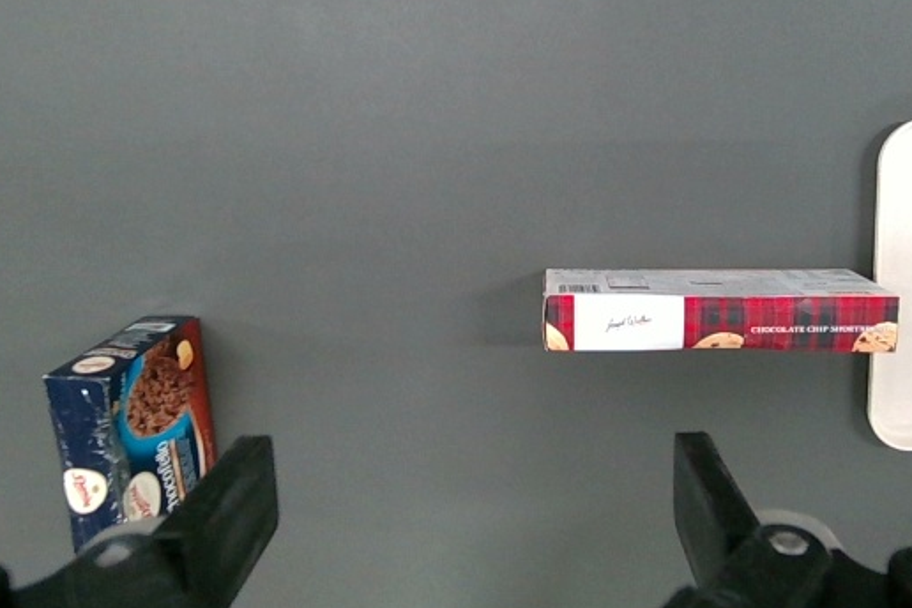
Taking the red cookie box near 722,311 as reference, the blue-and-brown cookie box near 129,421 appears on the left side in the photo.
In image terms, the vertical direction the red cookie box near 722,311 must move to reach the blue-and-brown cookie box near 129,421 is down.
